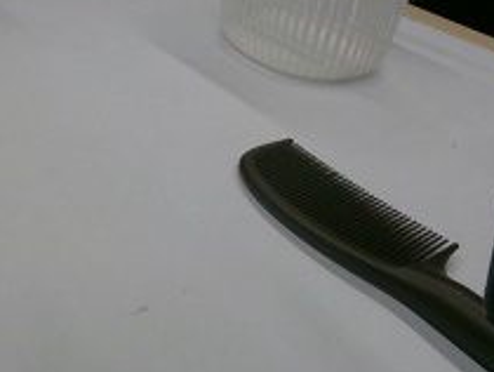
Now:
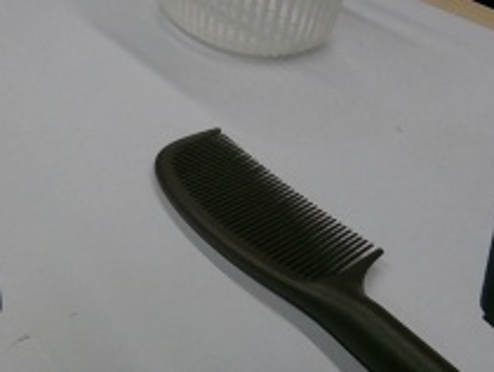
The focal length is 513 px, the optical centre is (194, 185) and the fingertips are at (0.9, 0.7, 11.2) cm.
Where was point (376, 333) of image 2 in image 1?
[466, 310]
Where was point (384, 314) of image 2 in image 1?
[472, 294]
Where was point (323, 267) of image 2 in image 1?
[407, 256]
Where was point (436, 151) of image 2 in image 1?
[490, 164]
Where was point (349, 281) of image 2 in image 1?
[433, 267]
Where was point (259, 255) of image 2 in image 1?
[349, 243]
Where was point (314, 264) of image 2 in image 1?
[398, 254]
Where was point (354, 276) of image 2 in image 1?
[436, 264]
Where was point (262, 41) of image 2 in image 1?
[319, 66]
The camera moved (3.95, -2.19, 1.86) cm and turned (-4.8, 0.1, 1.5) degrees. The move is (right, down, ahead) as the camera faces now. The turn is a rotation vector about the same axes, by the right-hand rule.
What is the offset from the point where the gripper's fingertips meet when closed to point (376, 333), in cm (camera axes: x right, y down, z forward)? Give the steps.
Match in image 1: (466, 310)
Lens distortion: small
Without the rotation = (466, 310) rotated by (4.8, -0.1, -1.5) degrees = (463, 258)
Disparity in x = 463 - 376 = 87 px
Pixels from centre = 463 - 194 = 269 px
Depth = (focal length * move right - pixels from centre * move ahead) / disparity = (513 * 3.95 - 269 * 1.86) / 87 = (2026.35 - 500.34) / 87 = 1526.01 / 87 = 17.5 cm
Right of the camera = (x - centre x) * depth / focal length = (376 - 194) * 17.5 / 513 = 6.2 cm
Down from the camera = (y - centre y) * depth / focal length = (333 - 185) * 17.5 / 513 = 5.0 cm
Offset = (right, down, depth) - fingertips = (6.2, 5.0, 17.5) - (0.9, 0.7, 11.2) = (5.3, 4.3, 6.3) cm
Between the fingers? no
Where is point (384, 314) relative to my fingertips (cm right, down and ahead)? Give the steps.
Match in image 1: (472, 294)
Lens distortion: small
Without the rotation = (472, 294) rotated by (4.8, -0.1, -1.5) degrees = (469, 243)
Disparity in x = 469 - 384 = 85 px
Pixels from centre = 469 - 194 = 275 px
Depth = (focal length * move right - pixels from centre * move ahead) / disparity = (513 * 3.95 - 275 * 1.86) / 85 = (2026.35 - 511.5) / 85 = 1514.85 / 85 = 17.8 cm
Right of the camera = (x - centre x) * depth / focal length = (384 - 194) * 17.8 / 513 = 6.6 cm
Down from the camera = (y - centre y) * depth / focal length = (314 - 185) * 17.8 / 513 = 4.5 cm
Offset = (right, down, depth) - fingertips = (6.6, 4.5, 17.8) - (0.9, 0.7, 11.2) = (5.7, 3.8, 6.6) cm
Between the fingers? no
